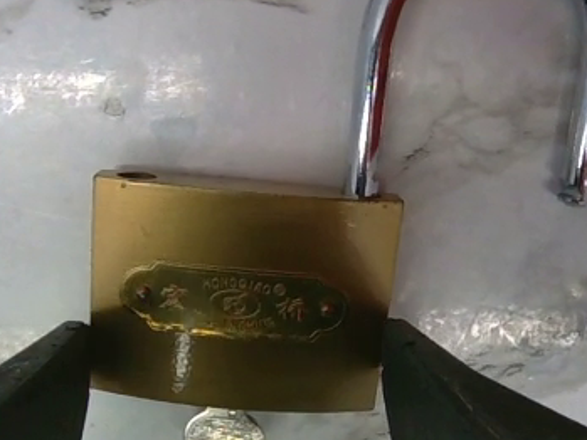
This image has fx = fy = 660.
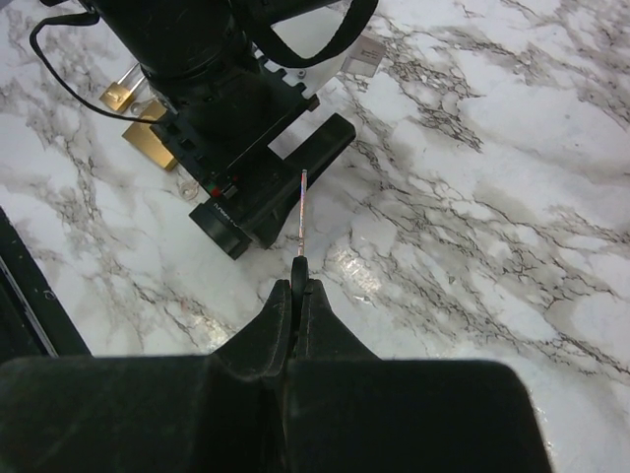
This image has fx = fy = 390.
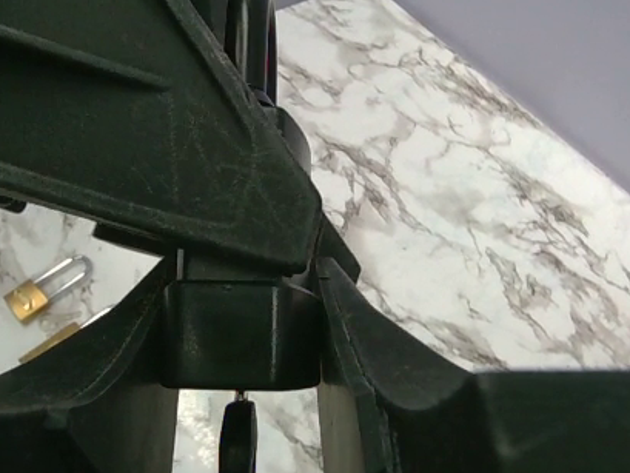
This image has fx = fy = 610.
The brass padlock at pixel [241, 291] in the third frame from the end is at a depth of 141 mm.
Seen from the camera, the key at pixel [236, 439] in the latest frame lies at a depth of 126 mm.
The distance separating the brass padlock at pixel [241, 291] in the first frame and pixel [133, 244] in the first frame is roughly 25 mm.
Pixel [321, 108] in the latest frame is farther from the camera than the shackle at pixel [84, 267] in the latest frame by 134 mm.
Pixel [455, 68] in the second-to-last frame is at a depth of 366 mm.
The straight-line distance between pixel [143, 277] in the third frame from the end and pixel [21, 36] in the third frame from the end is 60 mm.
